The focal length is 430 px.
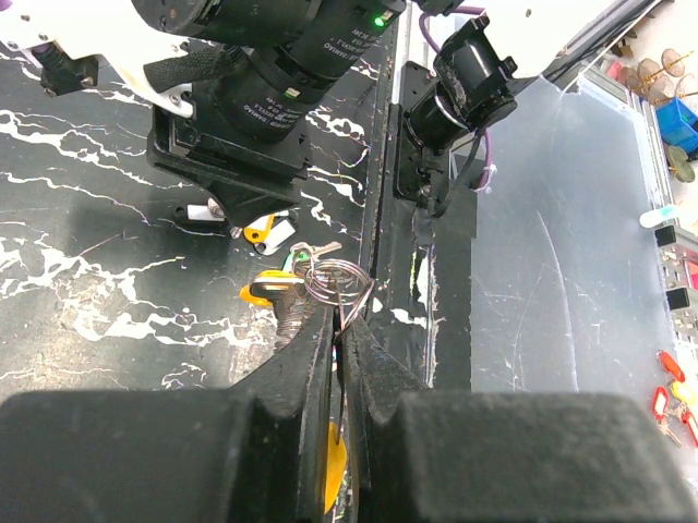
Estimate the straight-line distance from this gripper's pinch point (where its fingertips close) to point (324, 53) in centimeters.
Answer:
13.0

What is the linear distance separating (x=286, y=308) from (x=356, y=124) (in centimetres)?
34.6

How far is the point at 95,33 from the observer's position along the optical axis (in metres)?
0.187

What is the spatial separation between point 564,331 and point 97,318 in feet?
1.635

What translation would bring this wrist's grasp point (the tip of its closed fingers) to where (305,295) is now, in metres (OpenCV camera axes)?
(-0.011, -0.007, 0.012)

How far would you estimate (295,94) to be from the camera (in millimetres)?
224

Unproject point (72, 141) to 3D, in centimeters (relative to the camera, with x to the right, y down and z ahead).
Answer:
(-21.1, -9.7, 33.2)

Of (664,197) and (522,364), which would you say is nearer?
(522,364)

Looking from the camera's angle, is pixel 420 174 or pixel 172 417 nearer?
pixel 172 417

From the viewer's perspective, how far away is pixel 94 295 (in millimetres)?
305

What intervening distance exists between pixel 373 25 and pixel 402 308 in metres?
0.279

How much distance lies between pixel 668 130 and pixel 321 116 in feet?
7.608

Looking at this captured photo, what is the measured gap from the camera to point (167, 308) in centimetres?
32.5

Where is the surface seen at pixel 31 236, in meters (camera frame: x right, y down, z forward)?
(-0.219, -0.020, 0.299)

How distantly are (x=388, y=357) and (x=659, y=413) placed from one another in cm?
62.5

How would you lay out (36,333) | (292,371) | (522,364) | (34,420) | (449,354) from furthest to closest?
1. (522,364)
2. (449,354)
3. (36,333)
4. (292,371)
5. (34,420)

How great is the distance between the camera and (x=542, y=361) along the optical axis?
19.17 inches

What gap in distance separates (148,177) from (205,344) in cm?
14.6

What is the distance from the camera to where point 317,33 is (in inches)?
7.53

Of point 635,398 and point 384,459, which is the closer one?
point 384,459

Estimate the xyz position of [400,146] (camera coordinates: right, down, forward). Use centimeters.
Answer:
(6.7, -13.3, 48.0)

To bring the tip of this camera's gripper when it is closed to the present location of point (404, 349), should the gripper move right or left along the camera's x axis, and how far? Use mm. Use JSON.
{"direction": "right", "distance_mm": 62}

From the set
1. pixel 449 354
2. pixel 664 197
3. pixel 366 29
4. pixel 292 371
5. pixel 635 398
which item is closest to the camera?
pixel 292 371

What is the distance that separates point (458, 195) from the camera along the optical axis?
1.660 feet

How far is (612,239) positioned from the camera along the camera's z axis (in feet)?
2.063

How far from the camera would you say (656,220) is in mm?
670

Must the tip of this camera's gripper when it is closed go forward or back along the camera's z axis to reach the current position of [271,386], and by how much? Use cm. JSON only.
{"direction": "back", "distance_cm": 6.9}
